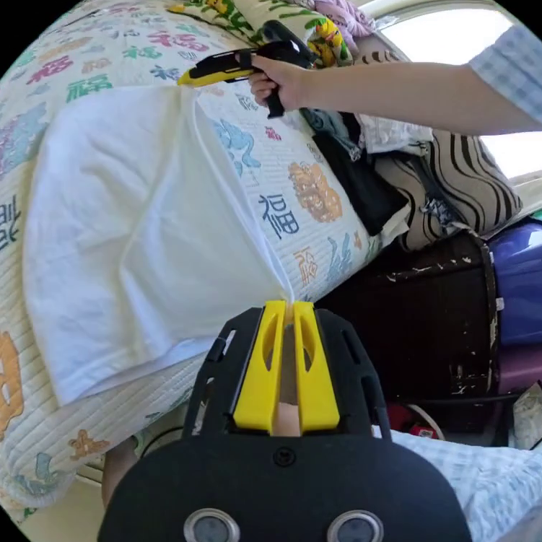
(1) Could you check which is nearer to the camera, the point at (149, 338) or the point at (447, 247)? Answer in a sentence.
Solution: It looks like the point at (149, 338) is nearer.
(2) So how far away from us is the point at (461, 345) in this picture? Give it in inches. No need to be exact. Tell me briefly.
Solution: 18 inches, roughly.
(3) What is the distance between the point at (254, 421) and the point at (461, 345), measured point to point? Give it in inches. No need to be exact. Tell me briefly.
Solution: Looks like 30 inches.
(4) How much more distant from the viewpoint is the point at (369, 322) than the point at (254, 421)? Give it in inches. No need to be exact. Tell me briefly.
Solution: Around 23 inches, I think.
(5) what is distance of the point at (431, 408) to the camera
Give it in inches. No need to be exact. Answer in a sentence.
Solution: It's about 19 inches away.
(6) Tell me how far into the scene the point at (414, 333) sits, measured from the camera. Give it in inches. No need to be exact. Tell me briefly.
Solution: About 22 inches.
